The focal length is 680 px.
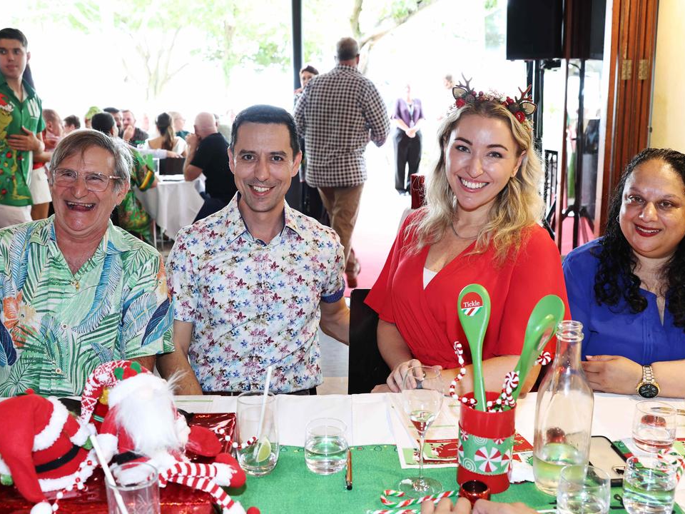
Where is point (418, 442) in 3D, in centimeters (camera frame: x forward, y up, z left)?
(142, -39, -16)

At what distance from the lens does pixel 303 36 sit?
730 centimetres

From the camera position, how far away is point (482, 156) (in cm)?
196

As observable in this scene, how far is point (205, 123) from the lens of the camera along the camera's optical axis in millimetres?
5389

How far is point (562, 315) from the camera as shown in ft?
3.96

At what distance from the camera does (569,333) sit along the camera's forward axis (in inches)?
47.6

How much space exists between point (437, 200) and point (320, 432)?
1.03 m

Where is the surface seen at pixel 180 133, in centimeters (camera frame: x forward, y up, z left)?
(782, 142, 187)

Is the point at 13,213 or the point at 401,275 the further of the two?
the point at 13,213

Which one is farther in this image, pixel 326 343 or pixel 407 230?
pixel 326 343

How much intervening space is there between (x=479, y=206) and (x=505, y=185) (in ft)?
0.33

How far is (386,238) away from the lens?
7878mm

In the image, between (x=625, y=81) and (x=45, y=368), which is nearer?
(x=45, y=368)

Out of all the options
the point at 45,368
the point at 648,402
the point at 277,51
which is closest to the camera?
the point at 648,402

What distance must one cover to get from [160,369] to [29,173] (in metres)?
2.97

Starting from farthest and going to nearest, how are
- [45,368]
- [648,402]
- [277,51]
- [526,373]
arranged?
[277,51] → [45,368] → [648,402] → [526,373]

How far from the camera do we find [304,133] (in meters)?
5.70

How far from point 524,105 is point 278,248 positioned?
33.4 inches

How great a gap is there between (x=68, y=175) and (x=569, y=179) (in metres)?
4.27

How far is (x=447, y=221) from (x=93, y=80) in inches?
283

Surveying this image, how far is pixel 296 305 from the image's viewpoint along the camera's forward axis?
209cm

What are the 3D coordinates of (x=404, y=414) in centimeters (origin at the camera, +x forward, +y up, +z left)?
(147, -34, -13)

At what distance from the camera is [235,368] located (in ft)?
6.74
